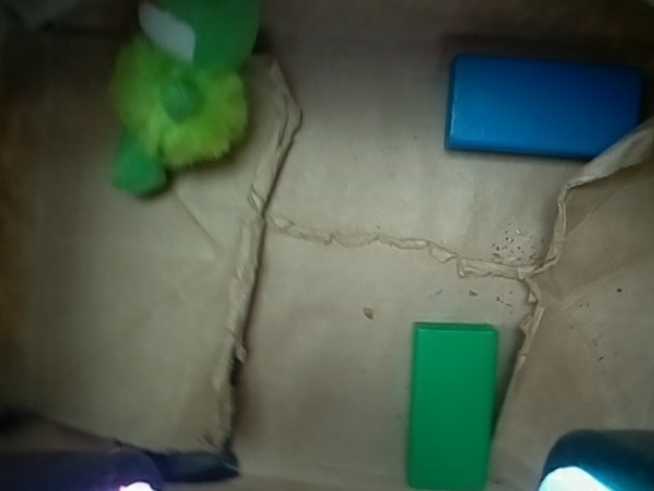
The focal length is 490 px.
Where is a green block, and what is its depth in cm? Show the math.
Location: (454, 353)
Edge pixels: (448, 490), (456, 324)
Span in pixels = √((456 - 448)² + (490 - 324)²) = 166 px
Real span ≈ 6.0 cm
Depth = focal length × real span / span in pixels = 490 × 6.0 / 166 = 17.7 cm
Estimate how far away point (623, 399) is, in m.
0.171
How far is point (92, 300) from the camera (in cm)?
18.7
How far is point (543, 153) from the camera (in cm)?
15.8
